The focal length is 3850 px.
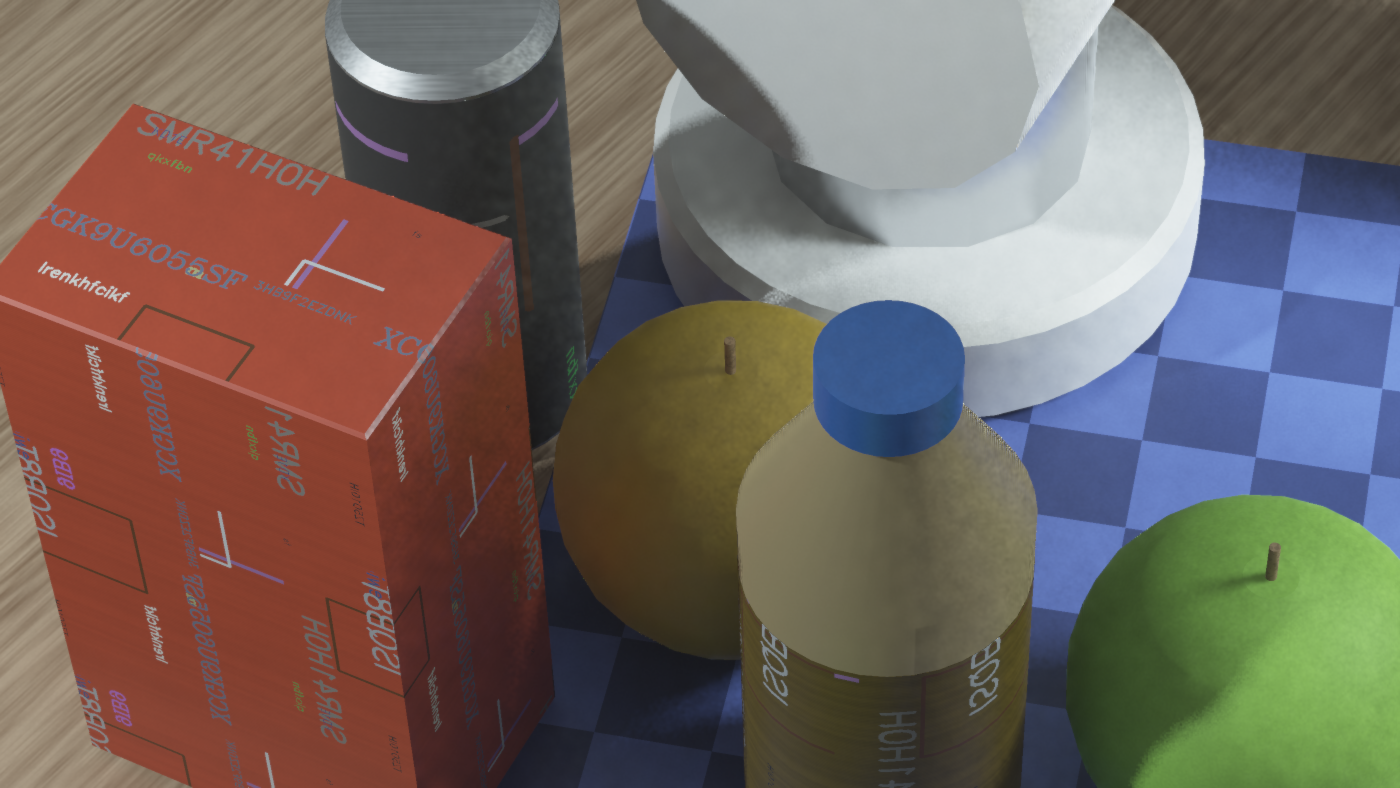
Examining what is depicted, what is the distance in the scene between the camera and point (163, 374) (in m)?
0.77

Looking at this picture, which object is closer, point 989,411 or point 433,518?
point 433,518

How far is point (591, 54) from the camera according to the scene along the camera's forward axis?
1.04 meters

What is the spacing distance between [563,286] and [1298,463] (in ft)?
0.61

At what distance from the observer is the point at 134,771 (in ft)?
2.94

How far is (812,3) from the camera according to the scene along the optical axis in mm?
872

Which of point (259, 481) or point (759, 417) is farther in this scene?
point (759, 417)

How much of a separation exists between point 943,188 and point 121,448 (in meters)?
0.23

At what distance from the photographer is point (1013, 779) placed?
84.9 cm

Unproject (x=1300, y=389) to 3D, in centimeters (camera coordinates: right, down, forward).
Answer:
(15.0, -0.1, 96.0)

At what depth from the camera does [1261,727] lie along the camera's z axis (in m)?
0.81

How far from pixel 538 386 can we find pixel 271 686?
12.7cm

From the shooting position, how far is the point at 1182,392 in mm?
961

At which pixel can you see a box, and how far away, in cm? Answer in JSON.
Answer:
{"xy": [278, 469], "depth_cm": 77.3}

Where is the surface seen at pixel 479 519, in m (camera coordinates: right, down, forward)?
(-0.047, 0.027, 0.820)

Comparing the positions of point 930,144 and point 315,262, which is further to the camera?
point 930,144

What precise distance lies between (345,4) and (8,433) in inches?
6.55

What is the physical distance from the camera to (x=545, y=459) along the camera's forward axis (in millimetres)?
953
